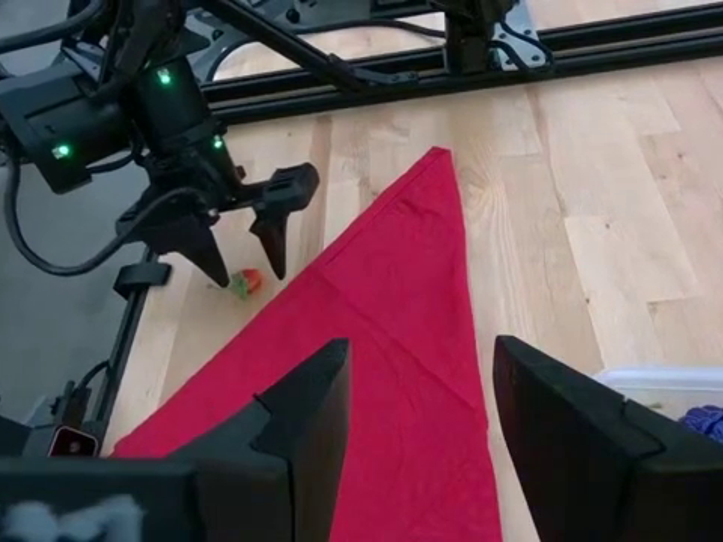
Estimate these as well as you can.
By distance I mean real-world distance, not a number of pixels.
Distance (the spot at pixel column 509, row 98, the spot at pixel column 395, row 429) = 0.405m.
line length the spot at pixel column 567, row 122 to the spot at pixel column 427, row 127 = 0.154m.
sensor-to-spot at pixel column 427, row 127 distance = 0.563m.
the spot at pixel column 297, row 313 to the spot at pixel column 546, row 158 straight line = 0.301m.
lens-to-spot at pixel column 395, row 429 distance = 0.373m.
depth to the spot at pixel column 297, row 313 = 0.450m.
depth at the spot at pixel column 567, row 122 = 0.526m.
